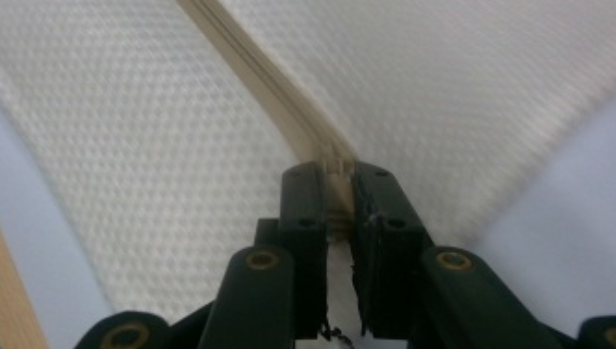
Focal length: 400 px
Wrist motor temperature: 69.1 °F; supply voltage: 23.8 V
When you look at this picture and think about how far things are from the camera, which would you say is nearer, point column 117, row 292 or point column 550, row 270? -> point column 117, row 292
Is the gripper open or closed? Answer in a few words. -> Nearly closed, jaws together
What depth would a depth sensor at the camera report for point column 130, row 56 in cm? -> 12.4 centimeters
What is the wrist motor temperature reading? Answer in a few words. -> 69.1 °F
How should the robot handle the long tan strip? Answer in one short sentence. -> Move it gently along its length so it doesn't snag or tear.
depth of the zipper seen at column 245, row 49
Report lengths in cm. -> 12.6 centimeters
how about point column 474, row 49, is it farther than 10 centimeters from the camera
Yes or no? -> yes
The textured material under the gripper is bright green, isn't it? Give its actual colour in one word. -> White
